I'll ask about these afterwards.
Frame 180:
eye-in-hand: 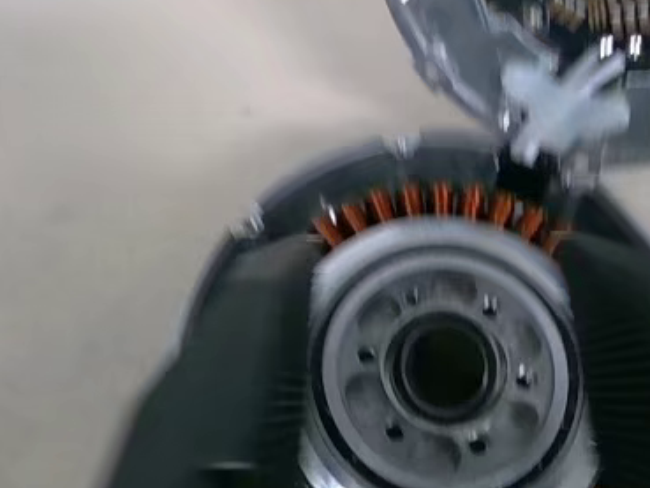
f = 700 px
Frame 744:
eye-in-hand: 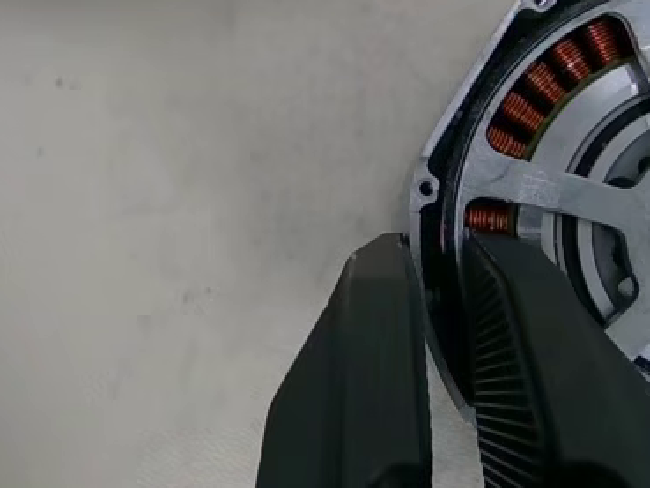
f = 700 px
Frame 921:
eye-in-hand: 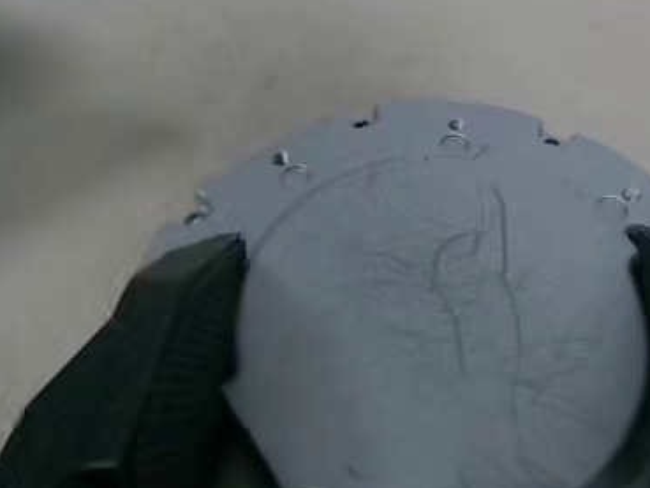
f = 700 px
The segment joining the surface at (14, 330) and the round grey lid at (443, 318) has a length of 86 millimeters.
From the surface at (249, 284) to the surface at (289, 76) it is 79 millimeters.
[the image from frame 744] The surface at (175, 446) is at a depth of 121 millimeters.
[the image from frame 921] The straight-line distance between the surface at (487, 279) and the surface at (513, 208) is 13 millimeters.
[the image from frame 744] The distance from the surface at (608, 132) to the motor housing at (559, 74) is 11 millimeters.
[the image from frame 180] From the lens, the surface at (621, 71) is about 118 millimeters away.
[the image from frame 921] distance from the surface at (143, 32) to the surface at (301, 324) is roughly 115 millimeters
